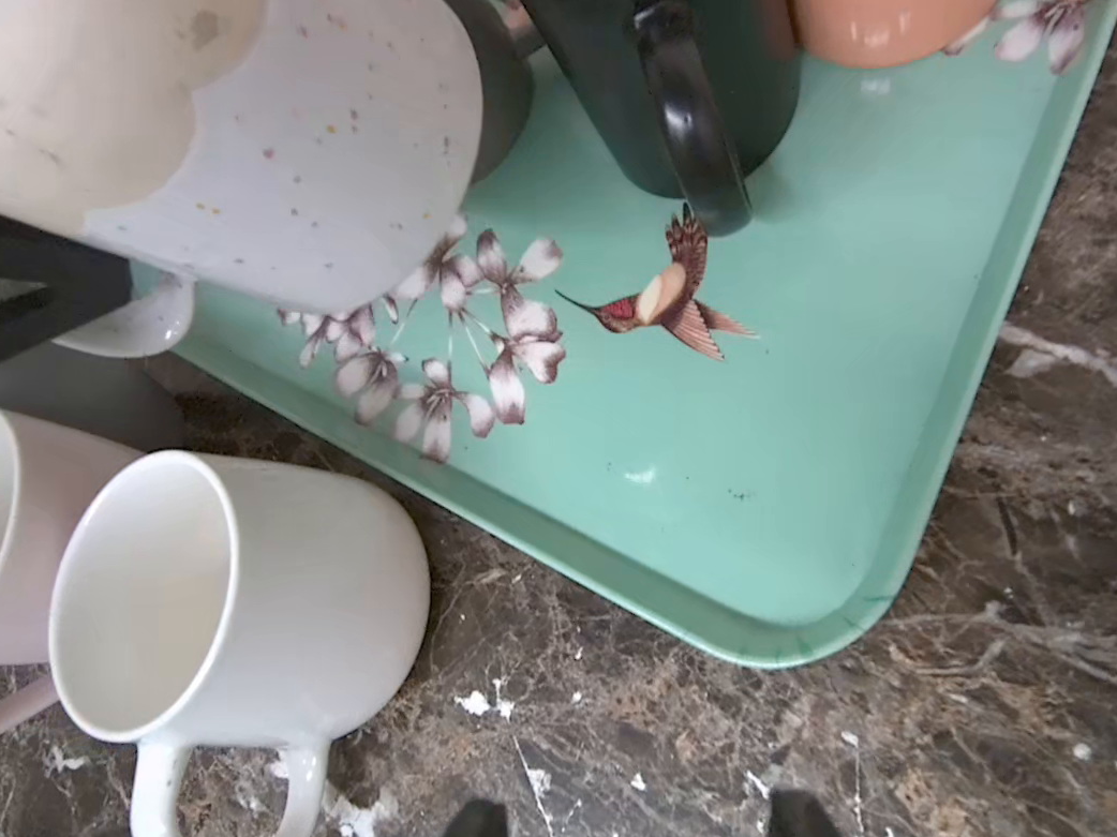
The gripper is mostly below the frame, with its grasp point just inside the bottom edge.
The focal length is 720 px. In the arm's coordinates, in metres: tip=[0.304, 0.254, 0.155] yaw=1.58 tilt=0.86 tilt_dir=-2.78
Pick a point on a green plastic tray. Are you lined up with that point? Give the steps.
Green plastic tray: at (723, 510)
Where the gripper would land if lowered vertically: (807, 746)
Offset right in the image ≈ -0.022 m
Offset up in the image ≈ 0.070 m
Image right, in the arm's axes = (cos(yaw), sin(yaw)) = (cos(1.58), sin(1.58)) = (-0.009, 1.000)
Image up, in the arm's axes = (-sin(yaw), cos(yaw)) = (-1.000, -0.009)
Move = offset right × image right + offset up × image up = -0.022 × (-0.009, 1.000) + 0.070 × (-1.000, -0.009) = (-0.070, -0.023) m
Target = tip + move = (0.304, 0.254) + (-0.070, -0.023) = (0.234, 0.231) m
Distance to move = √((-0.070)² + (-0.023)²) = 0.074 m
Lined up (within 0.02 m)? 0.074 ≥ 0.02, so no
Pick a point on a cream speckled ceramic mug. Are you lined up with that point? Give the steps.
Cream speckled ceramic mug: at (144, 30)
Where the gripper would land if lowered vertically: (807, 746)
Offset right in the image ≈ -0.068 m
Offset up in the image ≈ 0.112 m
Image right, in the arm's axes = (cos(yaw), sin(yaw)) = (cos(1.58), sin(1.58)) = (-0.009, 1.000)
Image up, in the arm's axes = (-sin(yaw), cos(yaw)) = (-1.000, -0.009)
Move = offset right × image right + offset up × image up = -0.068 × (-0.009, 1.000) + 0.112 × (-1.000, -0.009) = (-0.111, -0.069) m
Target = tip + move = (0.304, 0.254) + (-0.111, -0.069) = (0.193, 0.185) m
Distance to move = √((-0.111)² + (-0.069)²) = 0.131 m
Lined up (within 0.02 m)? 0.131 ≥ 0.02, so no
